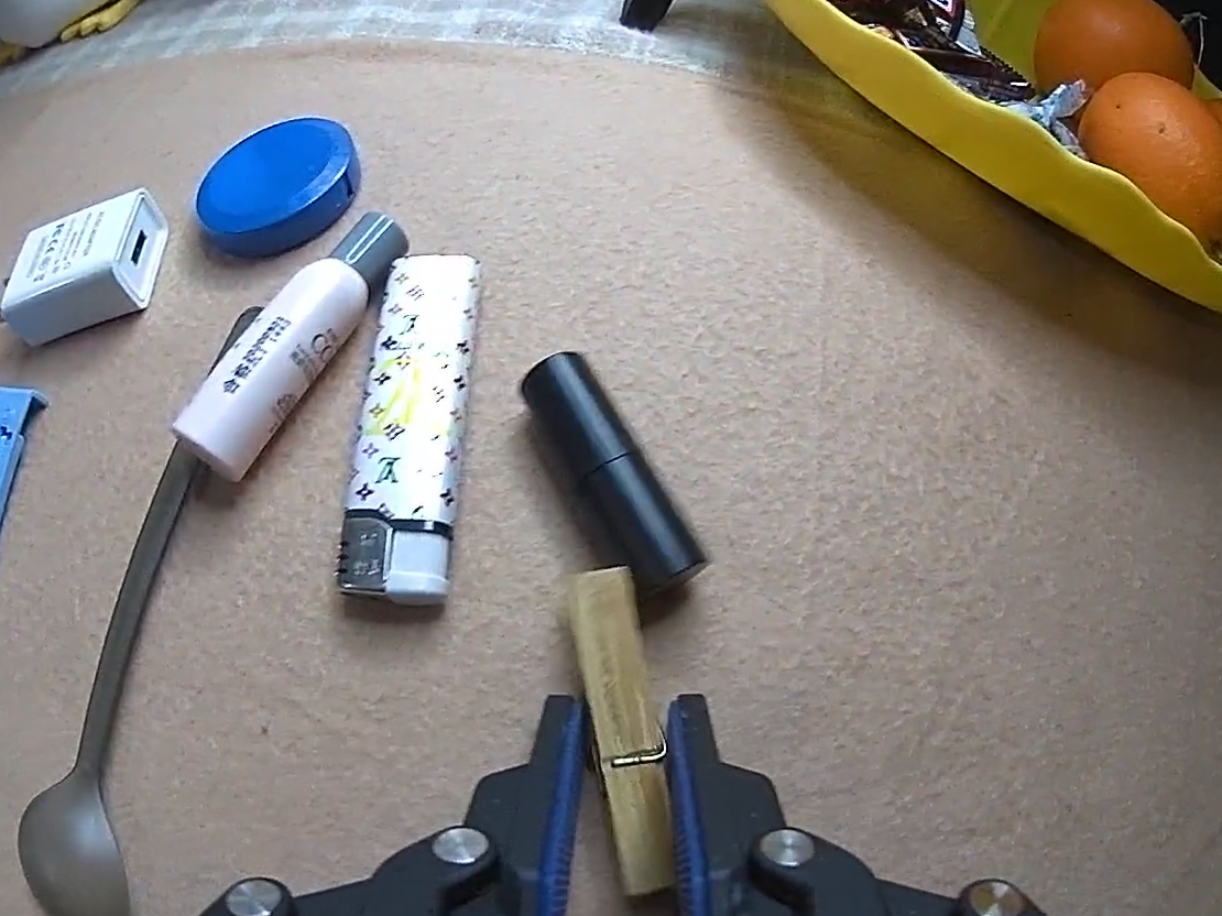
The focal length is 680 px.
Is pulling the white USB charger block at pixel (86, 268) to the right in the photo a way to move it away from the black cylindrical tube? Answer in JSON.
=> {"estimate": "no"}
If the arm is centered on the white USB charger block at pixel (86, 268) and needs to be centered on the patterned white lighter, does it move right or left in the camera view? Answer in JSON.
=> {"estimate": "right"}
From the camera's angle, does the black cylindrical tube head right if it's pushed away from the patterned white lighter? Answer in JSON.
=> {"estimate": "yes"}
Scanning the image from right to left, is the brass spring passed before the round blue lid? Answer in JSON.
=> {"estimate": "yes"}
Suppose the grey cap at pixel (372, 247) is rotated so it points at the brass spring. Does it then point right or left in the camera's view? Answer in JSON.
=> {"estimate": "right"}
